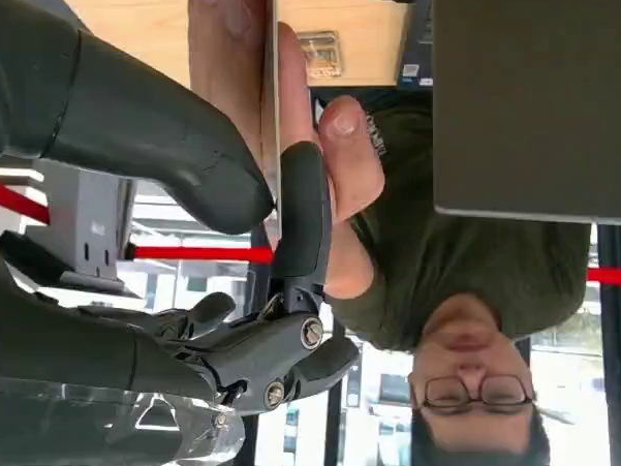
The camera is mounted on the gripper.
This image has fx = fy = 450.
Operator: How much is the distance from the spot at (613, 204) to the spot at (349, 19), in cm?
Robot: approx 33.1 cm
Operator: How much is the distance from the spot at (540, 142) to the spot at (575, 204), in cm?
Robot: approx 4.0 cm
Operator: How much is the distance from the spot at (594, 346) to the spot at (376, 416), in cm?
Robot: approx 143.2 cm
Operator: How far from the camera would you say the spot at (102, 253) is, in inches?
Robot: I'd estimate 47.4 in.
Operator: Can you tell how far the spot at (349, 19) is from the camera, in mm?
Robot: Looks like 468 mm.
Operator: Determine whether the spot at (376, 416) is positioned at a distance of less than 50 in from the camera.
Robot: No.
